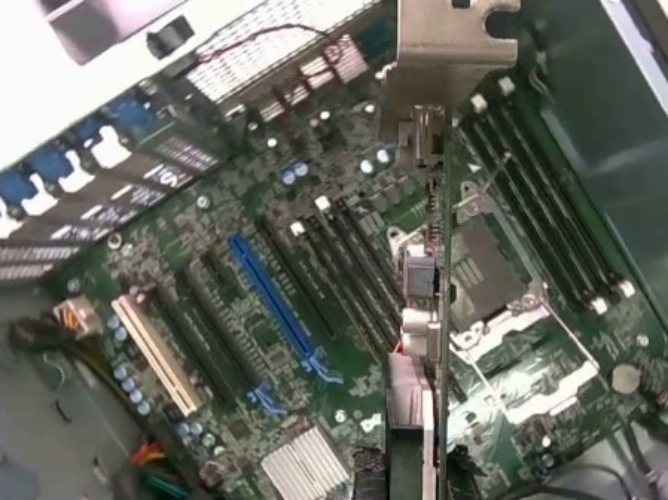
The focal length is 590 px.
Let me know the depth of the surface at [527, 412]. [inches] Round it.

I'd say 13 in.

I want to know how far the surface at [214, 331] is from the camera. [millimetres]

Its depth is about 379 mm.

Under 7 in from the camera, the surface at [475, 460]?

No

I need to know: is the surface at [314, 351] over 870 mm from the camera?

No

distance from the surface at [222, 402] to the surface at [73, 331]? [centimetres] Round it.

Best guess: 10 cm.

